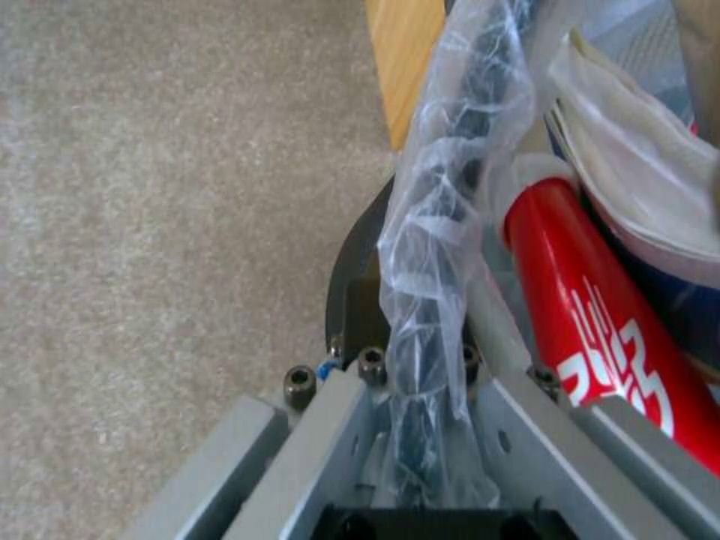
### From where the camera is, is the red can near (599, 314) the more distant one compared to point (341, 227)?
no

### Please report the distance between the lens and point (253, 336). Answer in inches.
The depth is 15.3 in.

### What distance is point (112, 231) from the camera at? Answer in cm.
37.5 cm, roughly.

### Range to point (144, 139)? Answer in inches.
Somewhere near 15.8 in.

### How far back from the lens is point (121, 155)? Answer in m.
Depth: 0.391 m.

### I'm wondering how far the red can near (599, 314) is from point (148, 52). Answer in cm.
About 48.1 cm apart.

